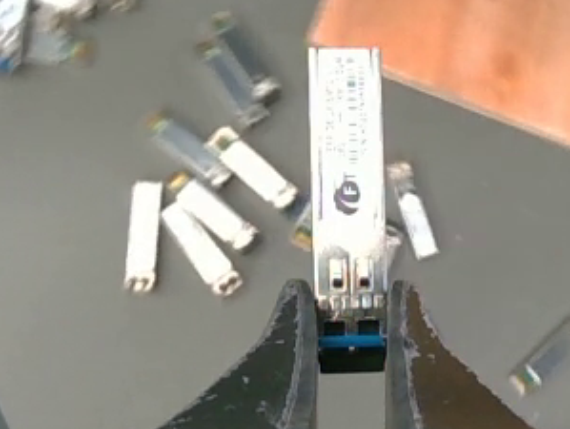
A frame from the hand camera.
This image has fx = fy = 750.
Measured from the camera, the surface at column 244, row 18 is 42.5cm away.
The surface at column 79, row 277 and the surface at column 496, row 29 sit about 27.0cm from each other.
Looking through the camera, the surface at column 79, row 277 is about 40.4cm away.
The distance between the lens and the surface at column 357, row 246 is 13.5cm.
